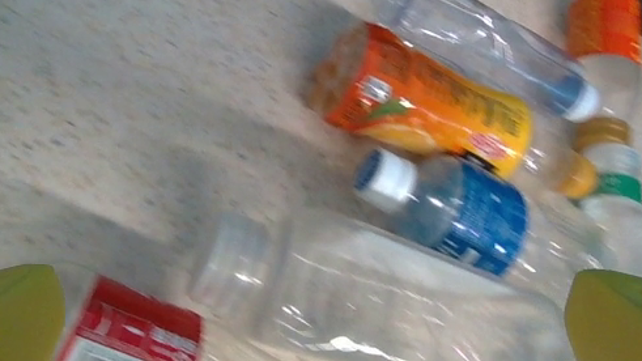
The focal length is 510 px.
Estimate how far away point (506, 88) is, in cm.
36.4
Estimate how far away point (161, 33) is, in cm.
29.1
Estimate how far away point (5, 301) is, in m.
0.08
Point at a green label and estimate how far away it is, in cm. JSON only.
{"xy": [617, 185], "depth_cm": 35.9}
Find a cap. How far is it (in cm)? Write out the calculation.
Pixel: (386, 178)
Endpoints: (359, 167), (410, 193)
Size in pixels = sqrt((410 - 359)**2 + (193 - 167)**2) = 57 px
True size ~ 3.1 cm
Depth = focal length * true size / size in pixels = 510 * 3.1 / 57 = 27.7 cm
